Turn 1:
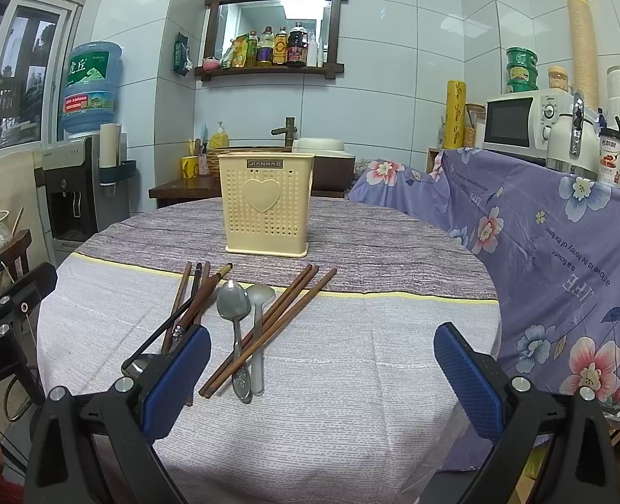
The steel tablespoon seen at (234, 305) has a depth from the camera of 280 millimeters.
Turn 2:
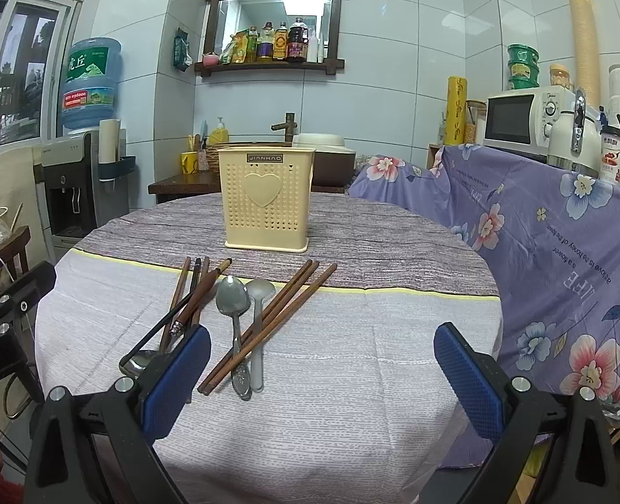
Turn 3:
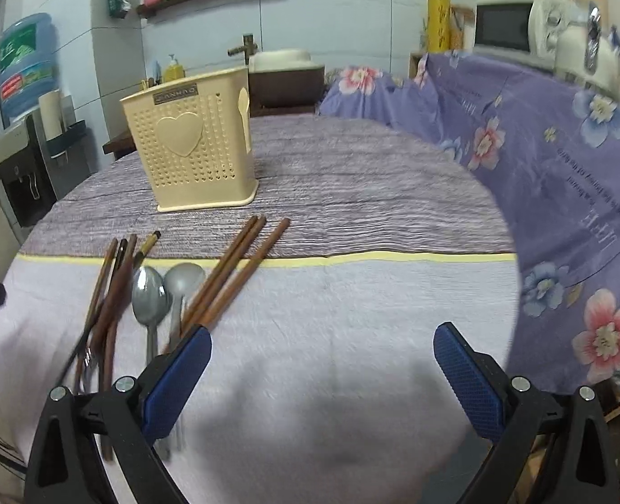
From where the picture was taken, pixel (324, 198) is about 311 millimeters away.
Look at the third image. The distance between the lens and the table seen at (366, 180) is 341 millimeters.
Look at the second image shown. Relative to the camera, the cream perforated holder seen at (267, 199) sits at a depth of 394 millimeters.
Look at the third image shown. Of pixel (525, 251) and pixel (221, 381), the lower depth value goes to pixel (221, 381).
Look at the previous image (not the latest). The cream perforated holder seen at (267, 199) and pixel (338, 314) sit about 202 millimeters from each other.
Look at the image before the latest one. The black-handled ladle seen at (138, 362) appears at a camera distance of 185 millimeters.
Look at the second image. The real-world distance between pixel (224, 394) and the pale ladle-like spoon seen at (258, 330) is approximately 77 millimeters.
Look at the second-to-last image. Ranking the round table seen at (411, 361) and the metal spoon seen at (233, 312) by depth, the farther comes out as the metal spoon.
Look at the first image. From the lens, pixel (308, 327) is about 272 millimeters away.
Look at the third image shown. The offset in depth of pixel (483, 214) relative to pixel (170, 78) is -677 millimeters.
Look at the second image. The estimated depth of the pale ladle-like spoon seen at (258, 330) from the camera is 248 millimeters.
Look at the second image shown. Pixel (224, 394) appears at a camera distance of 181 millimeters.
